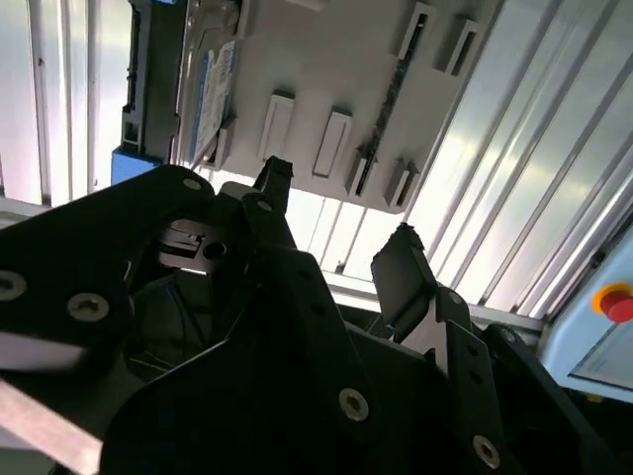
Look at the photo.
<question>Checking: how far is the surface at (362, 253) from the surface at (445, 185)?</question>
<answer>About 0.100 m.</answer>
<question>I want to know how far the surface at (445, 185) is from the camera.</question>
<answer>About 0.350 m.</answer>
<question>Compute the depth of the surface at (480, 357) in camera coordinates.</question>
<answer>About 0.092 m.</answer>
